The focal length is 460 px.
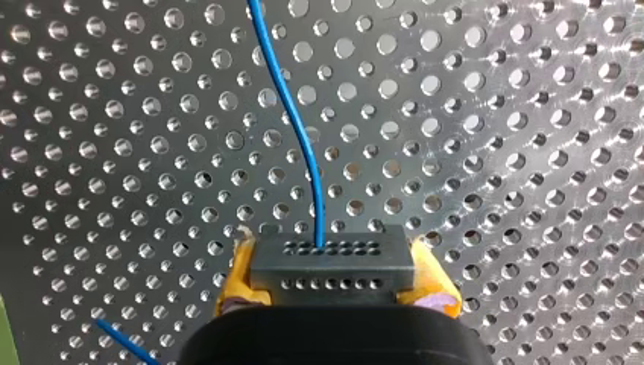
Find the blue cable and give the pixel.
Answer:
(293,120)

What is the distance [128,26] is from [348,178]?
13.1cm

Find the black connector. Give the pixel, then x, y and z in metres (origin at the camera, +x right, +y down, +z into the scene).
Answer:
(331,263), at (0.002, 0.017, 0.114)

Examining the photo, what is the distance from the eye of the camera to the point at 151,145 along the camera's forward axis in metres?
0.24

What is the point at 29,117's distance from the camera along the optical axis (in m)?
0.24

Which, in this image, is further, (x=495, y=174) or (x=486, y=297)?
(x=486, y=297)

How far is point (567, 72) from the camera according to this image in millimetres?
213

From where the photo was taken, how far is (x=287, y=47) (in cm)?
21.9

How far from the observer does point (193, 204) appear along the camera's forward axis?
9.85 inches

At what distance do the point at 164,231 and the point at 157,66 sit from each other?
0.09 m

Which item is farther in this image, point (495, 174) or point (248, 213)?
point (248, 213)

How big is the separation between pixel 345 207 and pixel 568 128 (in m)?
0.12

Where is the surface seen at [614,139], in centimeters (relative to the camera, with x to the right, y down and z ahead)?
(13.9, -2.7, 22.0)

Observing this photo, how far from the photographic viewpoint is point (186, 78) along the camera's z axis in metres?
0.23

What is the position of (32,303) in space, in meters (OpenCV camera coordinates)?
(-0.179, 0.066, 0.281)

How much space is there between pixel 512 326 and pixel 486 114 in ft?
0.40

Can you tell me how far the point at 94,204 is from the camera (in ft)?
0.84

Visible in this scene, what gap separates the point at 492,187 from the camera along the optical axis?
23.3cm

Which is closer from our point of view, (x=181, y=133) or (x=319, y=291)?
(x=319, y=291)
